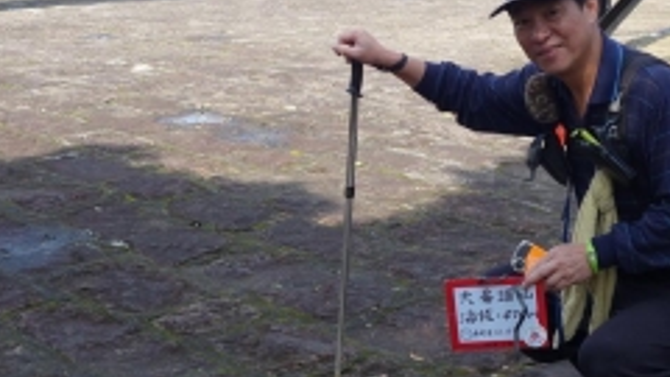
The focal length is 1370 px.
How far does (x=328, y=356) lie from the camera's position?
156 inches

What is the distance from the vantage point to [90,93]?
830 centimetres

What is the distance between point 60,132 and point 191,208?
174 cm

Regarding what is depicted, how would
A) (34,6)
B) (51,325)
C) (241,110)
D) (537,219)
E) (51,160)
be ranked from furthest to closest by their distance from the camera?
(34,6), (241,110), (51,160), (537,219), (51,325)

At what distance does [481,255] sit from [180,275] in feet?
3.54

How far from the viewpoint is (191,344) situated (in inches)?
160

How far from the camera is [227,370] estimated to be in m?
3.87

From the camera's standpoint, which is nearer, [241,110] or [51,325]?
[51,325]

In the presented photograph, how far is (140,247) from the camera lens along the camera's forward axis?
5.04m

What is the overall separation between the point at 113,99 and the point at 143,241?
10.3 ft

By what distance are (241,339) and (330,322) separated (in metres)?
0.30

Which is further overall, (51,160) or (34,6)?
(34,6)

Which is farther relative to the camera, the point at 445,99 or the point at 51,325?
the point at 51,325

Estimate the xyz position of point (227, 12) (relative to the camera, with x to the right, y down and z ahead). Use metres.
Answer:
(-1.05, -1.72, 13.37)

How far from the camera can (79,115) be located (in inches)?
297

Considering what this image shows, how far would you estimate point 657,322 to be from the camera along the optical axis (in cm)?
295

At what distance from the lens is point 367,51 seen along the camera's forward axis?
11.2 ft

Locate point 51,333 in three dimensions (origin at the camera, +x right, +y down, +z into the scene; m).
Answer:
(-0.84, 0.43, 4.16)

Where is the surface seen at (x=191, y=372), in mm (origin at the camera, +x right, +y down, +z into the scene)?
(-396, 507, 3845)

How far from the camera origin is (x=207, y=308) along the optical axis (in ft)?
14.3

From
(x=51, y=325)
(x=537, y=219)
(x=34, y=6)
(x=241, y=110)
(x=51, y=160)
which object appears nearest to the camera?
(x=51, y=325)

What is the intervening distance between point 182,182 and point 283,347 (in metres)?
2.10

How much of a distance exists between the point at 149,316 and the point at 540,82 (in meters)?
1.65
